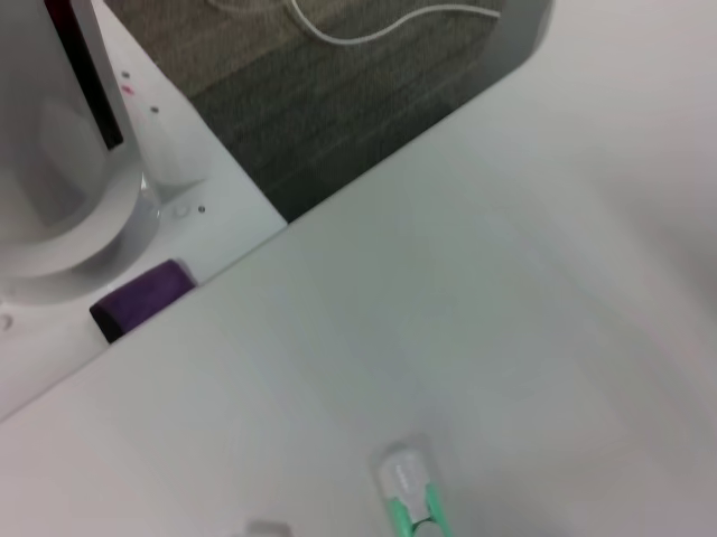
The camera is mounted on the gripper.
Along the camera's viewing axis, the point at (341, 59) is 1147 mm out.
The picture puts the point at (431, 385) at a depth of 236 mm.
Along the optical axis, the point at (223, 140) is offset behind the point at (248, 303) by 836 mm.
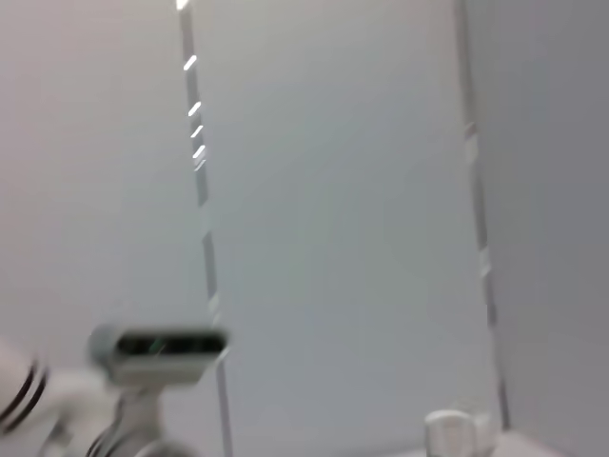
Along the camera's viewing axis, the point at (234, 429) is 789 mm out.
The picture puts the point at (508, 430) at a depth of 841 mm.
